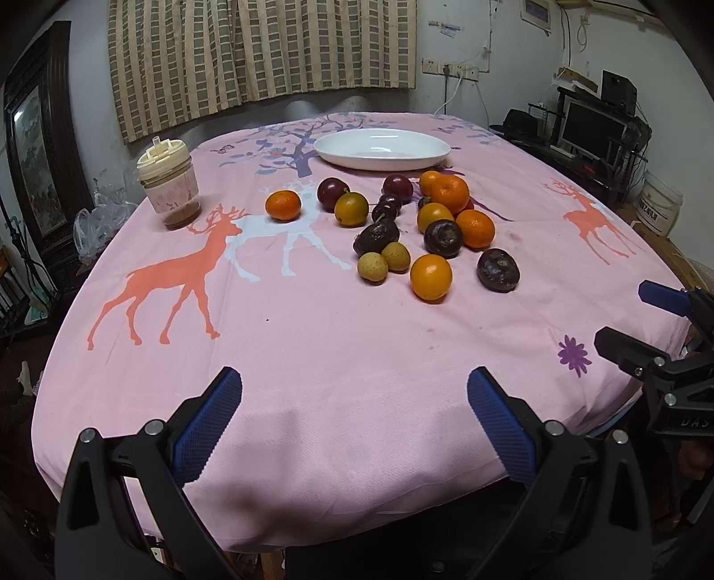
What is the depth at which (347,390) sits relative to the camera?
161 mm

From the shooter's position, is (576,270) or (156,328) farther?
(576,270)

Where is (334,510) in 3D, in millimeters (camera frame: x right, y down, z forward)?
(-10, 114, 111)

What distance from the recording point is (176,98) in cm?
81.4

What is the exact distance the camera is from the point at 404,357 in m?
0.176

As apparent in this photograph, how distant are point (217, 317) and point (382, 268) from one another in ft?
0.477

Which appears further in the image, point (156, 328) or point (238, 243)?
point (238, 243)

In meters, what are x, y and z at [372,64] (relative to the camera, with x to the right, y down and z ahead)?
(0.082, -0.960, 0.849)

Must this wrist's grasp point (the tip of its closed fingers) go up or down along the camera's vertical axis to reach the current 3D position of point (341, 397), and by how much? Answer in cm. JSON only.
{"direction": "down", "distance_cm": 2.8}

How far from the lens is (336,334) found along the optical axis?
0.642ft

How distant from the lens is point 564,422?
12.3 centimetres

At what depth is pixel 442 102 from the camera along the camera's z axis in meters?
1.133

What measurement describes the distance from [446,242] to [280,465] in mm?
226

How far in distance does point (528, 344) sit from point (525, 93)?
1766mm

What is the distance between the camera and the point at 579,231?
292 mm

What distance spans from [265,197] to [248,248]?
5.03 inches

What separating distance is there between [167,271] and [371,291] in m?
0.231

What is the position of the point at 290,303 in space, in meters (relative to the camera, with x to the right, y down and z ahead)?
(-0.052, 0.008, 0.221)

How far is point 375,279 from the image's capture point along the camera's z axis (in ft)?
0.757

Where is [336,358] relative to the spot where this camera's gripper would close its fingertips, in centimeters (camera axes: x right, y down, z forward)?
(-1.1, 0.8, 5.0)

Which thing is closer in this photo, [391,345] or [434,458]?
[434,458]

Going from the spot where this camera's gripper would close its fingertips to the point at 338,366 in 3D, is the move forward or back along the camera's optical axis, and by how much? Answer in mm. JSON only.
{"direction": "forward", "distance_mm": 45}

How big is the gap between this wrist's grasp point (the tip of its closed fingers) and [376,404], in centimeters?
4.0

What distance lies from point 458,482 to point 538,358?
0.102m

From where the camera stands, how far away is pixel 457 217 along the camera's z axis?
26.4 cm

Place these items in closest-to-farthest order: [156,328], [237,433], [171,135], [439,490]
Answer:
[439,490] < [237,433] < [156,328] < [171,135]

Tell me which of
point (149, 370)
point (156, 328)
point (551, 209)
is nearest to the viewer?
point (149, 370)
